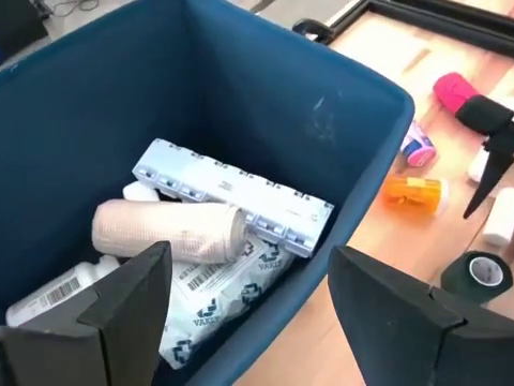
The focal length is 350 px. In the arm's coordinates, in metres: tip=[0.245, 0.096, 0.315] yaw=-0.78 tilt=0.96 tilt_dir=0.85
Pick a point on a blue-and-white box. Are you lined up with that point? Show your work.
Blue-and-white box: pixel (237, 198)
Where the gripper would land, going straight down: (257, 385)
Error right in the picture: about -0.010 m
Error up in the picture: about 0.158 m
Picture right, in the arm's axes = (cos(yaw), sin(yaw)) = (cos(-0.78), sin(-0.78)) = (0.711, -0.703)
Picture up, in the arm's axes = (-sin(yaw), cos(yaw)) = (0.703, 0.711)
Move = error right * picture right + error up * picture up = -0.010 * (0.711, -0.703) + 0.158 * (0.703, 0.711) = (0.104, 0.119) m
New position = tip + move = (0.245, 0.096) + (0.104, 0.119) = (0.349, 0.215) m
Distance to move = sqrt(0.104^2 + 0.119^2) = 0.158 m
Lined up (within 0.02 m)? 0.158 >= 0.02, so no
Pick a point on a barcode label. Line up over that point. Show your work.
Barcode label: pixel (51, 296)
Where the gripper would land, going straight down: (257, 385)
Error right in the picture: about -0.223 m
Error up in the picture: about 0.083 m
Picture right, in the arm's axes = (cos(yaw), sin(yaw)) = (cos(-0.78), sin(-0.78)) = (0.711, -0.703)
Picture up, in the arm's axes = (-sin(yaw), cos(yaw)) = (0.703, 0.711)
Move = error right * picture right + error up * picture up = -0.223 * (0.711, -0.703) + 0.083 * (0.703, 0.711) = (-0.100, 0.216) m
New position = tip + move = (0.245, 0.096) + (-0.100, 0.216) = (0.145, 0.312) m
Distance to move = sqrt((-0.100)^2 + 0.216^2) = 0.238 m
Lined up before moving (within 0.02 m)? 0.238 >= 0.02, so no
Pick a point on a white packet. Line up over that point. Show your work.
White packet: pixel (215, 295)
Where the gripper would land, going straight down: (257, 385)
Error right in the picture: about -0.036 m
Error up in the picture: about 0.067 m
Picture right, in the arm's axes = (cos(yaw), sin(yaw)) = (cos(-0.78), sin(-0.78)) = (0.711, -0.703)
Picture up, in the arm's axes = (-sin(yaw), cos(yaw)) = (0.703, 0.711)
Move = error right * picture right + error up * picture up = -0.036 * (0.711, -0.703) + 0.067 * (0.703, 0.711) = (0.022, 0.073) m
New position = tip + move = (0.245, 0.096) + (0.022, 0.073) = (0.267, 0.169) m
Distance to move = sqrt(0.022^2 + 0.073^2) = 0.076 m
Lined up before moving (within 0.02 m)? 0.076 >= 0.02, so no
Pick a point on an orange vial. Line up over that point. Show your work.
Orange vial: pixel (413, 192)
Where the gripper would land, going straight down: (257, 385)
Error right in the picture: about 0.213 m
Error up in the picture: about 0.208 m
Picture right, in the arm's axes = (cos(yaw), sin(yaw)) = (cos(-0.78), sin(-0.78)) = (0.711, -0.703)
Picture up, in the arm's axes = (-sin(yaw), cos(yaw)) = (0.703, 0.711)
Move = error right * picture right + error up * picture up = 0.213 * (0.711, -0.703) + 0.208 * (0.703, 0.711) = (0.298, -0.002) m
New position = tip + move = (0.245, 0.096) + (0.298, -0.002) = (0.543, 0.094) m
Distance to move = sqrt(0.298^2 + (-0.002)^2) = 0.298 m
Lined up before moving (within 0.02 m)? 0.298 >= 0.02, so no
